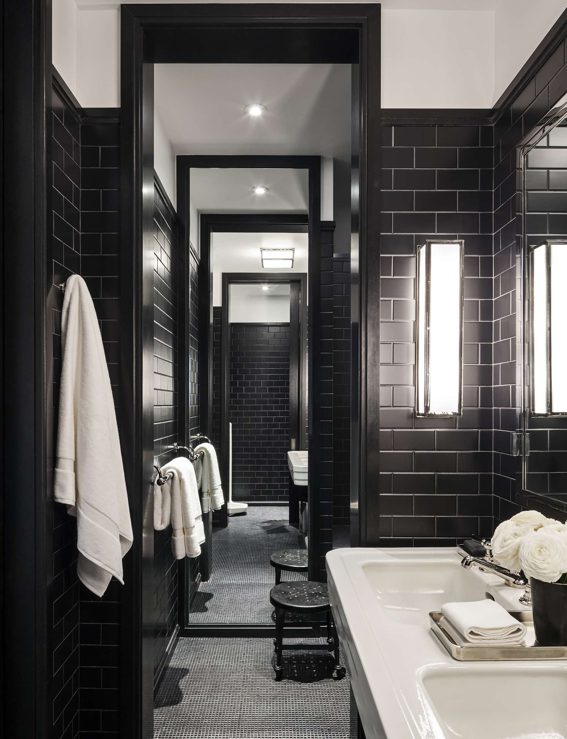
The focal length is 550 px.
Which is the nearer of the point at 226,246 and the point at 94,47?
the point at 94,47

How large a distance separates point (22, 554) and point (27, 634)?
0.21 meters

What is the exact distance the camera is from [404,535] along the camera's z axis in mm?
1859

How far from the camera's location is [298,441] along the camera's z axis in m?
4.87

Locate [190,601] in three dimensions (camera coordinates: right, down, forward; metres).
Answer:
(-0.54, 1.35, 3.20)

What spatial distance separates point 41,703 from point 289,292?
3.74m

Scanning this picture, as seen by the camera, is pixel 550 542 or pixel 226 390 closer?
pixel 550 542

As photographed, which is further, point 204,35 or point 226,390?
point 226,390

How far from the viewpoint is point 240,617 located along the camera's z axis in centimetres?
309

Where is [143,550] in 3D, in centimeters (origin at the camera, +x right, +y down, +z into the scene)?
(-48, 62, 188)

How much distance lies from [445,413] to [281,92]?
1594 millimetres

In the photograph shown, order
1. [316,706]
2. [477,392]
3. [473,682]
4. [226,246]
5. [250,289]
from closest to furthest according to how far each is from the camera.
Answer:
[473,682] → [477,392] → [316,706] → [226,246] → [250,289]

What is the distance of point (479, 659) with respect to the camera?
1.02 metres

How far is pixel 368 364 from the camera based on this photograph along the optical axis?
1.85 metres

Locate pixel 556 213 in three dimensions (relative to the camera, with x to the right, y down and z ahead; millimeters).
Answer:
(708, -404, 1427)

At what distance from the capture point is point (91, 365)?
1.62m

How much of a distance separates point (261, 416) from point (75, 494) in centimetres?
398

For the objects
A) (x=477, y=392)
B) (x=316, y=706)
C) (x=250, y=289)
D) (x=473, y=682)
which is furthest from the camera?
(x=250, y=289)

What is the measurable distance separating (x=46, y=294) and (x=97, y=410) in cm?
36

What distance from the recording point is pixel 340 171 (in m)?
3.07

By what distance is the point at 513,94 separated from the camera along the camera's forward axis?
67.8 inches

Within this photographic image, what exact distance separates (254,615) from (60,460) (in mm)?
1988

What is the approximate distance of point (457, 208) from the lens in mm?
1899
